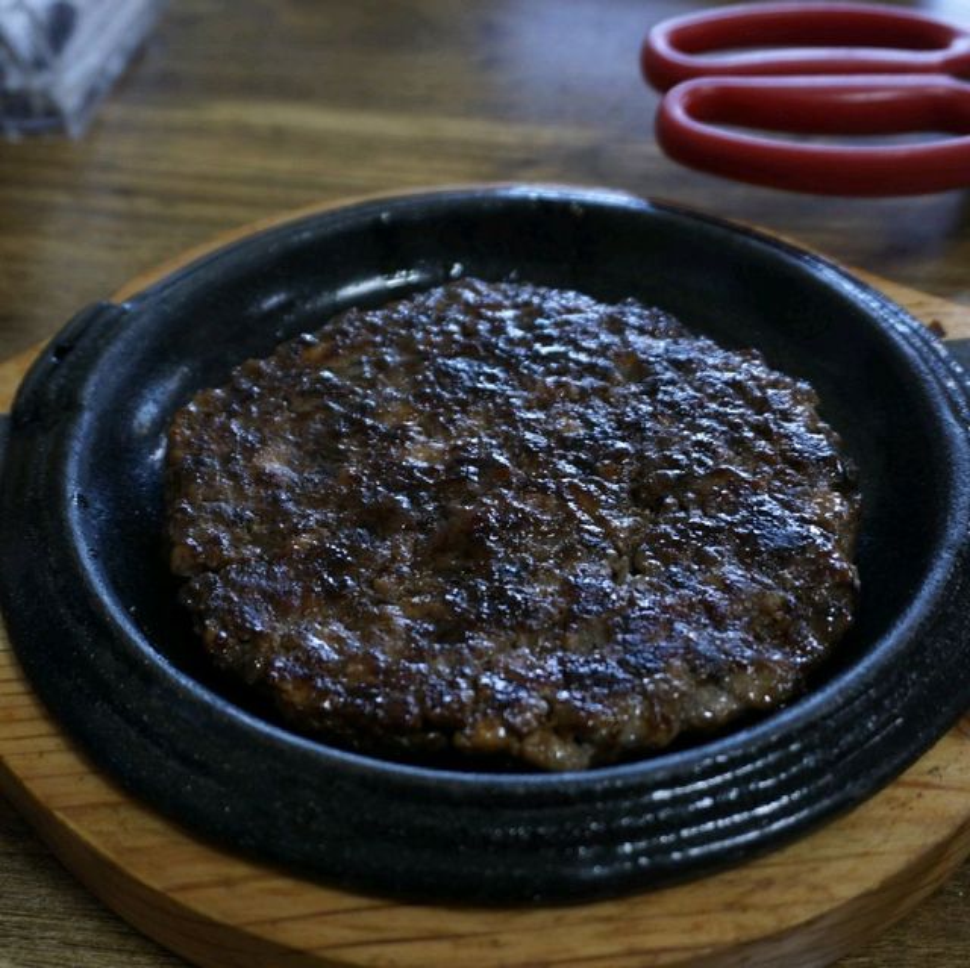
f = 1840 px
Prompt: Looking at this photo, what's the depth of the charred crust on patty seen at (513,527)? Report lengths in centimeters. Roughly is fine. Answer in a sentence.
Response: The z-distance from the camera to the charred crust on patty seen at (513,527) is 38 centimeters.

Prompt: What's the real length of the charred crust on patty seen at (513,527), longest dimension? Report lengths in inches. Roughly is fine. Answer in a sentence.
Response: Lengthwise, the charred crust on patty seen at (513,527) comes in at around 6 inches.

